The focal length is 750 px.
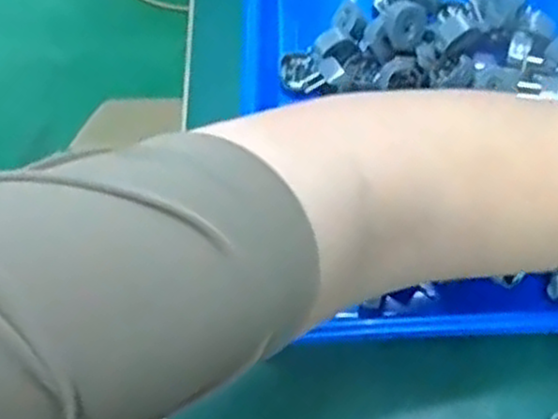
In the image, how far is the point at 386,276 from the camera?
296 millimetres

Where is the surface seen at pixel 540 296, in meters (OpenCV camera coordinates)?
(0.156, 0.052, 0.427)

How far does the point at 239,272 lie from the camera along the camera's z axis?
23.9 centimetres

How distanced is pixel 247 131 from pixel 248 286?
2.59 inches

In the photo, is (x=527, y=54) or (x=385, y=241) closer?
(x=385, y=241)

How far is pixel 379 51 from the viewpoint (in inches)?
19.79

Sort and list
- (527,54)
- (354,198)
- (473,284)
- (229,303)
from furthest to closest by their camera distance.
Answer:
(527,54) > (473,284) > (354,198) > (229,303)

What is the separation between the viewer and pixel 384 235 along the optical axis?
279 mm

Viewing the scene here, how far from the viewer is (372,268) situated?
0.29m

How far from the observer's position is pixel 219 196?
9.57 inches

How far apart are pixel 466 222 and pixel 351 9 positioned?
0.909 feet

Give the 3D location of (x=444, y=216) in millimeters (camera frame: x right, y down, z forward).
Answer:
(64, 3, 283)

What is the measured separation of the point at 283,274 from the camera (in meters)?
0.25

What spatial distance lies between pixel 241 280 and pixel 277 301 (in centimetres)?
1.7

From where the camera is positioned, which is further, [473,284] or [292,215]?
[473,284]

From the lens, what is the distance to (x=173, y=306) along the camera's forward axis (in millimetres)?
230

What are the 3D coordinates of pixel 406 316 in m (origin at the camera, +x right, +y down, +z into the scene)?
(0.074, 0.062, 0.426)

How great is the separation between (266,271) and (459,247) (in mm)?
95

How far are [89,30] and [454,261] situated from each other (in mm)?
1639

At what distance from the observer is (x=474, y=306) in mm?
427

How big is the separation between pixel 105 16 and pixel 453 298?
1534 mm

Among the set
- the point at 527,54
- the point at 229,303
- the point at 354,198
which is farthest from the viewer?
the point at 527,54
